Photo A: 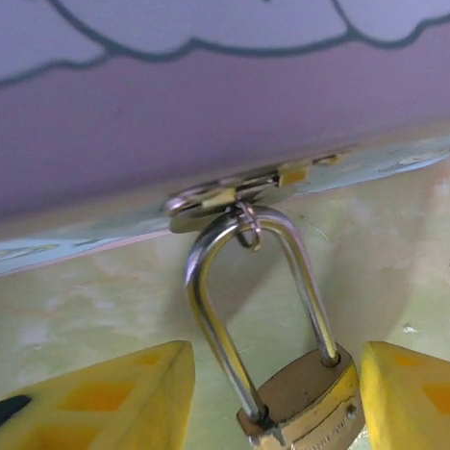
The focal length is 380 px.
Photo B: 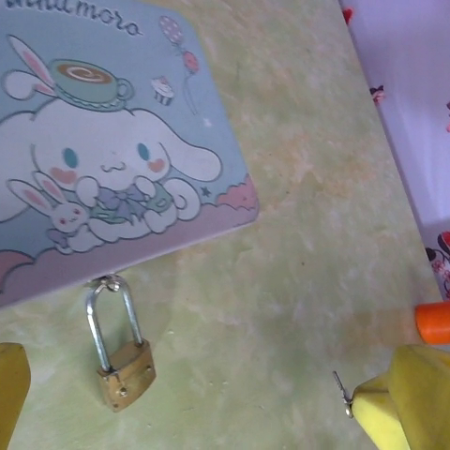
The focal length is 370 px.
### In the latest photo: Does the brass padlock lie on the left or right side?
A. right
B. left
B

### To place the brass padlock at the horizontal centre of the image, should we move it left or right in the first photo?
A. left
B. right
A

